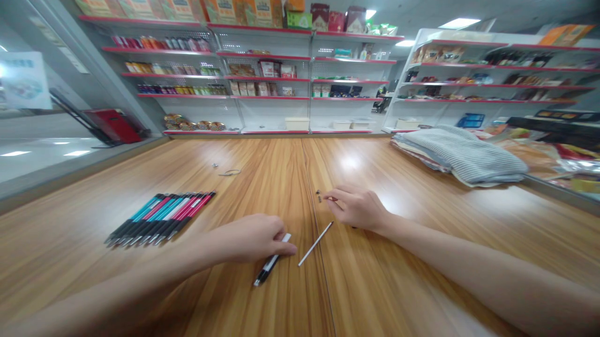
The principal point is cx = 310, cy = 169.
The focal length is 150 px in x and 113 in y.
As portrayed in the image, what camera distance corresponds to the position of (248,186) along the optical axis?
0.375m

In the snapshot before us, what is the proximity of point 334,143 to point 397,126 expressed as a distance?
9.804 feet

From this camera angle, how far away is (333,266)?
0.211 meters

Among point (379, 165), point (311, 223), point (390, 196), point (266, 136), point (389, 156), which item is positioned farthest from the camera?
point (266, 136)

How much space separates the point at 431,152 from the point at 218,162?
707 mm

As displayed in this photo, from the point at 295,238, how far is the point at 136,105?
346.2 centimetres

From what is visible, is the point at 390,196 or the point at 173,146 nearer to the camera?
the point at 390,196

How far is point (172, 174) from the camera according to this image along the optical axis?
0.411 meters

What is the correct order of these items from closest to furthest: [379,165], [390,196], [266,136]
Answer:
[390,196]
[379,165]
[266,136]

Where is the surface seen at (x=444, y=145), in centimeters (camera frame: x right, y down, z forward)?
(42.8, -10.2, 46.6)

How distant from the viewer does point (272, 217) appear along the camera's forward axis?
0.723 ft

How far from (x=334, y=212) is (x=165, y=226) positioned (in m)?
0.302

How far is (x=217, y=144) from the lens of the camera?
636 millimetres

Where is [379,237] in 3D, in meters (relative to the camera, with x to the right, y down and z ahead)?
(0.119, 0.158, 0.254)

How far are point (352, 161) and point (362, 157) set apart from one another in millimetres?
68

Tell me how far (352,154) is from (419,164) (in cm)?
23.1

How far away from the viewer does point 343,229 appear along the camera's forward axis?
266 millimetres

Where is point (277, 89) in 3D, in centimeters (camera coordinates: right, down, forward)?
(-51.4, -159.5, 219.5)

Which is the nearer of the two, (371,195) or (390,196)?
(371,195)

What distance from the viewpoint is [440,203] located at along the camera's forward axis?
331 millimetres

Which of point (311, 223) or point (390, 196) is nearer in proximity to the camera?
point (311, 223)

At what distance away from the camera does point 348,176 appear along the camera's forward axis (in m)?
0.428

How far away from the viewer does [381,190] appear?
37.0 centimetres
